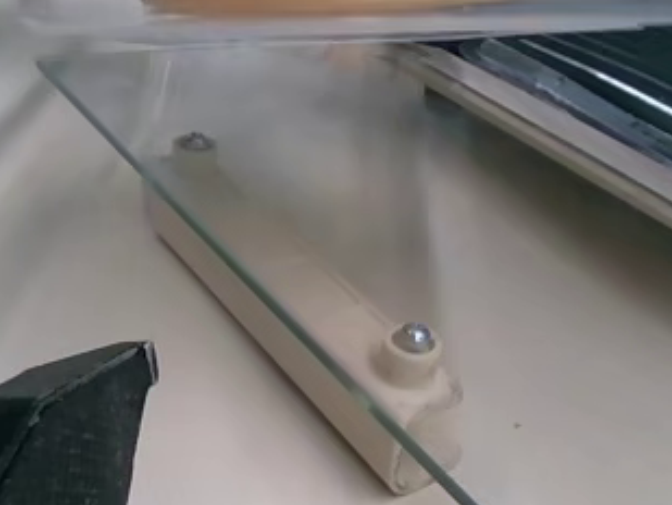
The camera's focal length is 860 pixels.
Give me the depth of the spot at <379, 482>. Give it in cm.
I'd say 19.8 cm.
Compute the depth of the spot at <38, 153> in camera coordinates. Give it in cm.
The spot at <38, 153> sits about 32.7 cm away.
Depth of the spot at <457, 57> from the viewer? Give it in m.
Around 0.314 m.
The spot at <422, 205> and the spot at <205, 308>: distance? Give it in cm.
Straight line: 9.5 cm.
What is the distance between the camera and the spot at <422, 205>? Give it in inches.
12.1 in from the camera.
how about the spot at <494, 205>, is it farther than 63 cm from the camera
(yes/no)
no
